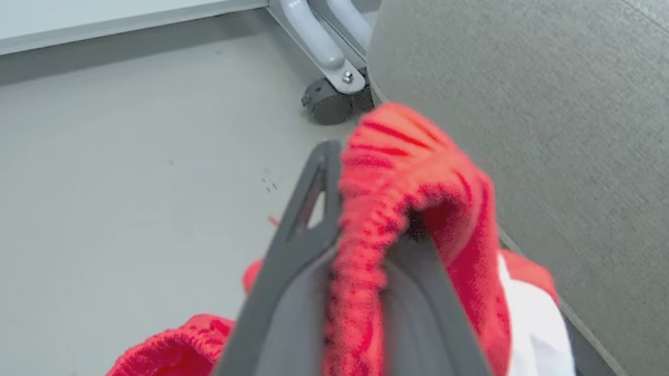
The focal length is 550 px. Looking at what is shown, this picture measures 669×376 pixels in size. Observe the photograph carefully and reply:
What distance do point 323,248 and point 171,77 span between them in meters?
0.683

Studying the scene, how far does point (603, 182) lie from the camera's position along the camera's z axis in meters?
0.383

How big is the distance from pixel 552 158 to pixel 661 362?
0.158m

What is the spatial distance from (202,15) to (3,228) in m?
0.349

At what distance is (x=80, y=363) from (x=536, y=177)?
16.05 inches

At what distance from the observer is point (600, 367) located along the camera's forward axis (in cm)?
45.6

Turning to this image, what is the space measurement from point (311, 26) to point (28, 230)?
0.407 metres

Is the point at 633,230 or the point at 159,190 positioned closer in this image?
the point at 633,230

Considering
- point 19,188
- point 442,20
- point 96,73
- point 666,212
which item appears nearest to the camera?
point 666,212

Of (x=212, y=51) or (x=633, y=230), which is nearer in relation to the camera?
(x=633, y=230)

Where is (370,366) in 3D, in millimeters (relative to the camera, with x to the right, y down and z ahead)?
(4, 21, 68)

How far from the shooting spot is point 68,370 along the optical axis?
473mm

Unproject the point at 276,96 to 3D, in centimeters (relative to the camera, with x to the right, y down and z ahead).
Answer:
(-7.6, -12.3, 72.1)

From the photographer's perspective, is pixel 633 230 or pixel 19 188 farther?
pixel 19 188

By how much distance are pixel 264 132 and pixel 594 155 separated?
0.401 meters

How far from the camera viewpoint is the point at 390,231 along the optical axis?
75 mm

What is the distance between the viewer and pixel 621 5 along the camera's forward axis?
36.5cm

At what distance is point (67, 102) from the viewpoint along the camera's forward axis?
651 mm

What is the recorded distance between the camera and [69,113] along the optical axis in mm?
643

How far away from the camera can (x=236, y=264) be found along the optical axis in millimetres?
558

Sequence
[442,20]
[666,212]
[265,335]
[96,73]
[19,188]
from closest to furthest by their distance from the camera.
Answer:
[265,335] < [666,212] < [442,20] < [19,188] < [96,73]

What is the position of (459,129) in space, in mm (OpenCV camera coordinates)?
(113, -53, 488)

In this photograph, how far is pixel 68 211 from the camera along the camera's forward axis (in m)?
0.563
